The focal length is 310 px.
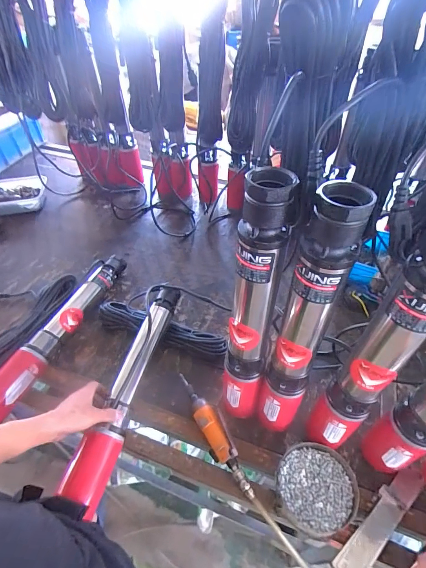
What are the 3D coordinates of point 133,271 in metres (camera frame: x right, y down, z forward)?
(-0.260, -0.042, 1.015)

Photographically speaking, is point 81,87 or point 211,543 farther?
point 211,543

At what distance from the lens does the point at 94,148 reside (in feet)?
4.019

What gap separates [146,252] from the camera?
1064 mm

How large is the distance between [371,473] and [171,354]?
0.488 m

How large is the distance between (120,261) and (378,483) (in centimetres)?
83.1

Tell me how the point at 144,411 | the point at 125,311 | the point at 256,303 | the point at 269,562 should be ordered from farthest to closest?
the point at 269,562, the point at 125,311, the point at 144,411, the point at 256,303

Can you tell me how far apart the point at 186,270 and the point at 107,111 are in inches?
24.15

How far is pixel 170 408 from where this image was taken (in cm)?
69.1

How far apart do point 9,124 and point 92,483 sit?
1.569 m

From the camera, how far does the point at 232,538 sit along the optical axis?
1191 mm

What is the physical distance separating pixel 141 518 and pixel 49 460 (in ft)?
1.651

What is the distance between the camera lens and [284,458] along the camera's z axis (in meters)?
0.599

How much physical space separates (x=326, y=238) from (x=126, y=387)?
1.680 ft

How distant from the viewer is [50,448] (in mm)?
1453

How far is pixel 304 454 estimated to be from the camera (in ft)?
1.990

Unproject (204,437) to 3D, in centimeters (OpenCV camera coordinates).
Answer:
(-1.7, 31.5, 64.0)

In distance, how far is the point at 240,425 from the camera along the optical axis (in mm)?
664

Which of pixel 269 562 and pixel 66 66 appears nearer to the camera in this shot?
pixel 66 66

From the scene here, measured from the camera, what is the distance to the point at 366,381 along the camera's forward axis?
0.438 meters

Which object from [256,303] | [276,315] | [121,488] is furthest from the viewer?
[121,488]

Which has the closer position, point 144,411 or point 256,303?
point 256,303

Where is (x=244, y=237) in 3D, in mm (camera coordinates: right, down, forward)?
(36, -54, 364)
